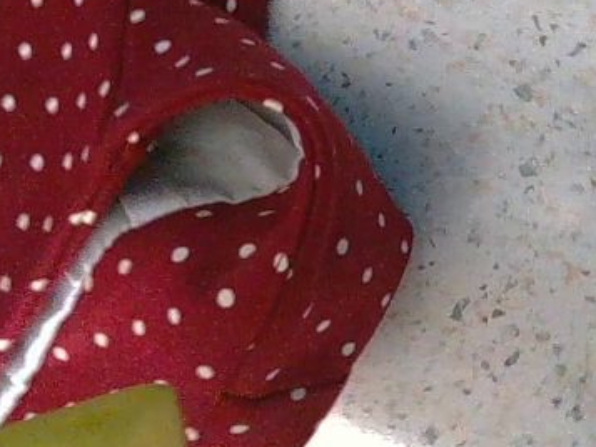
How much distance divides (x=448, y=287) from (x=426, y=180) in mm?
25

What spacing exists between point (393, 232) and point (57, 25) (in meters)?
0.086

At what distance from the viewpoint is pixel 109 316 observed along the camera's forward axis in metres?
0.130

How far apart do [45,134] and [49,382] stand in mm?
52

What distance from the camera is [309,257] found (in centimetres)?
11.8

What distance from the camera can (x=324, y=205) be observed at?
116 millimetres

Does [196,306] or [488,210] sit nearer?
[196,306]

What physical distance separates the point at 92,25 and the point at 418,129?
74 mm

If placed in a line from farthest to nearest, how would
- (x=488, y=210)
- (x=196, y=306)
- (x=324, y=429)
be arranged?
(x=324, y=429) → (x=488, y=210) → (x=196, y=306)

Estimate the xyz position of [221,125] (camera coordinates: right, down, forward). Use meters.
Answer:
(-0.016, -0.020, 0.137)

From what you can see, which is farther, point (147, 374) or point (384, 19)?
point (384, 19)

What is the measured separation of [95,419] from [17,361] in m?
0.069

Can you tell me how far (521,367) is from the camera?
145 millimetres

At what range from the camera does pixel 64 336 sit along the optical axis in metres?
0.139

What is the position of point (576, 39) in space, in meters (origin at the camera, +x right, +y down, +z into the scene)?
(0.059, -0.039, 0.131)

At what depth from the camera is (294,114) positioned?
0.109m

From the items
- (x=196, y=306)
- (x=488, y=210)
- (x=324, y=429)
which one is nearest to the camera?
(x=196, y=306)

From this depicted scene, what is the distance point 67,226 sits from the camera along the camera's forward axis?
5.22 inches

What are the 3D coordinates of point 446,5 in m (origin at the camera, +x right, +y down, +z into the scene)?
(0.034, -0.050, 0.143)

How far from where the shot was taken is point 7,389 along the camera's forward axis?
0.148 meters

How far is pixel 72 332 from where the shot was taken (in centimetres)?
13.7

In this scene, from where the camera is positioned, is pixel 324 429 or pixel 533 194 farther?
pixel 324 429

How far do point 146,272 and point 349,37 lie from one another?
73 millimetres
